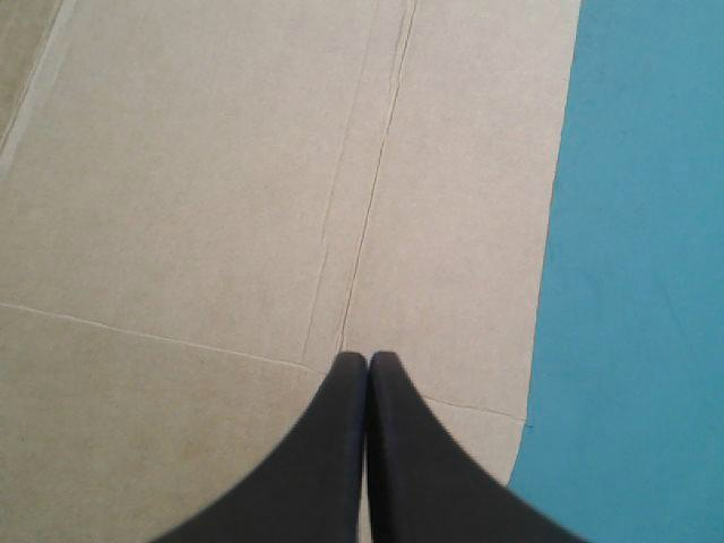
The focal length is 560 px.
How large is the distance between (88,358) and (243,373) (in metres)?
0.073

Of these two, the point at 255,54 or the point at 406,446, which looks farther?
the point at 255,54

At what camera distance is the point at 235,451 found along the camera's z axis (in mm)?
265

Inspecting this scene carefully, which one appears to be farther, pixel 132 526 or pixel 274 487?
pixel 132 526

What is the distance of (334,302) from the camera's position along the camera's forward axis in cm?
28.7

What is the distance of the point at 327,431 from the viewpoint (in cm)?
8.6

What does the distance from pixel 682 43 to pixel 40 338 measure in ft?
1.304

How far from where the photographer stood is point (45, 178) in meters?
0.285

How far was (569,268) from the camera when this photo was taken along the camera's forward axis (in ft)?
1.004

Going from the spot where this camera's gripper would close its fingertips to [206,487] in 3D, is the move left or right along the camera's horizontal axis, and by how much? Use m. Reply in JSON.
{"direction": "left", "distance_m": 0.072}

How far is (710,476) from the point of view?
0.943 feet

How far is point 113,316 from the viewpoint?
0.896 feet

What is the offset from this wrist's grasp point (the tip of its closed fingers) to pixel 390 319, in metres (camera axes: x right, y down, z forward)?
(0.014, 0.006, 0.166)

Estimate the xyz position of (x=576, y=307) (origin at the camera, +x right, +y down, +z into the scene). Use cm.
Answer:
(11.6, 3.3, 30.1)

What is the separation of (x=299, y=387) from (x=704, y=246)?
238 millimetres

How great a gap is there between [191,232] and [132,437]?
0.101m

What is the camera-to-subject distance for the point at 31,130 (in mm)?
290

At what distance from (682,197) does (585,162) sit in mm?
59

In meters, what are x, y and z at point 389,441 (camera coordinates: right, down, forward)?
(0.004, 0.029, 0.084)

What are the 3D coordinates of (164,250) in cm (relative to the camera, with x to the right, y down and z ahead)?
(-9.9, 0.3, 28.3)

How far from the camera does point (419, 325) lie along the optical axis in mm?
289

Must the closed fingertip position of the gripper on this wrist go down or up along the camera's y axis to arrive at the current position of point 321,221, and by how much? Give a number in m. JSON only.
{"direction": "up", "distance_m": 0.045}

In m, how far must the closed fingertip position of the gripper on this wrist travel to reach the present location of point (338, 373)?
0.019

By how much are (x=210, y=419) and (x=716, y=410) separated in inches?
10.23

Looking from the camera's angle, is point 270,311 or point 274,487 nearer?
point 274,487
